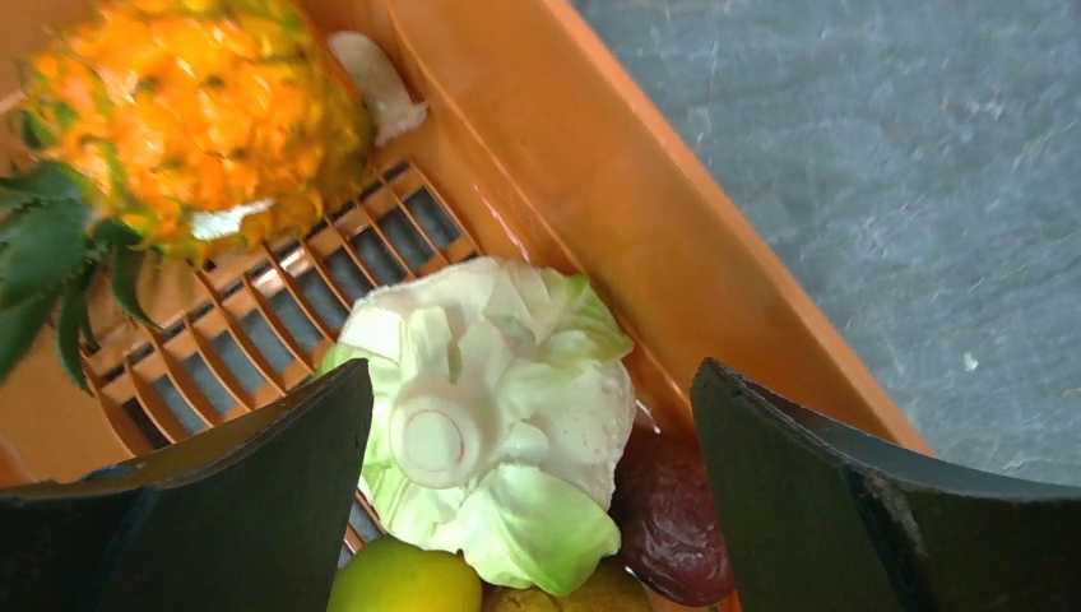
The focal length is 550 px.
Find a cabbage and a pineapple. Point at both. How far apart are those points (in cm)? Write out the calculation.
Cabbage: at (493, 344), depth ≈ 18.2 cm
Pineapple: at (189, 115), depth ≈ 17.3 cm
Difference across the image ≈ 12.0 cm
Depth difference = 18.2 − 17.3 = 0.9 cm
Total distance = √(difference across the image² + depth difference²) = √(12.0² + 0.9²) = 12.0 cm
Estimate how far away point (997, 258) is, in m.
0.309
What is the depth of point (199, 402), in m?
0.248
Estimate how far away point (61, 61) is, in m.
0.173
